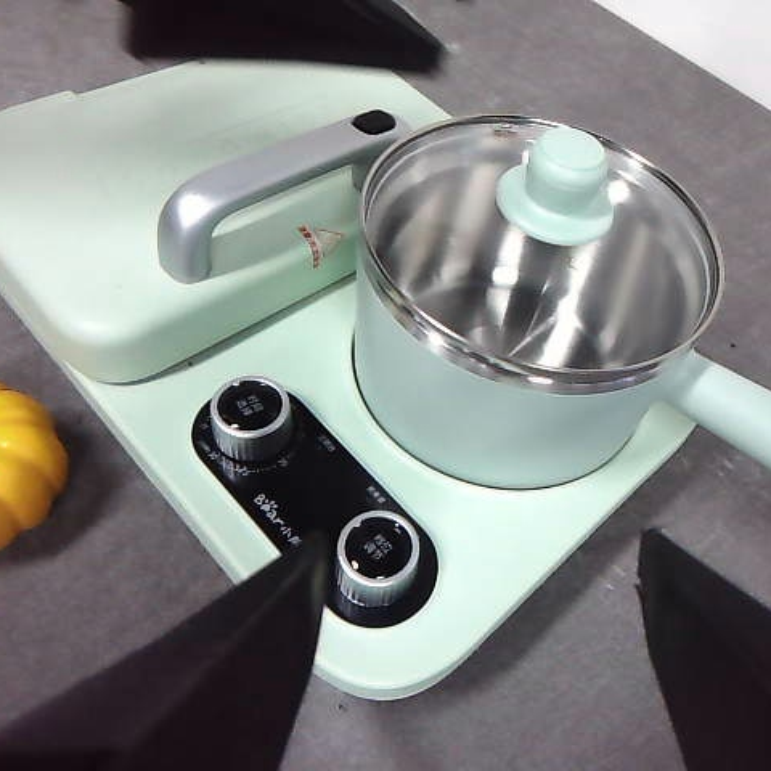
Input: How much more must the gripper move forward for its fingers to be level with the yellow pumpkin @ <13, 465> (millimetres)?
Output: about 174 millimetres
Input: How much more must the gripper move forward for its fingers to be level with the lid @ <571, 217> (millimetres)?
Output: about 184 millimetres
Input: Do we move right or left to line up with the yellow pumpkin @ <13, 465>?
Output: left
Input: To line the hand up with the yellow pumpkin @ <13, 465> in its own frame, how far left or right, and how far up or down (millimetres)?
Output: 201 millimetres to the left / 73 millimetres down
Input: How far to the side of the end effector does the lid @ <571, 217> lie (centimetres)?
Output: 3.4 centimetres to the right
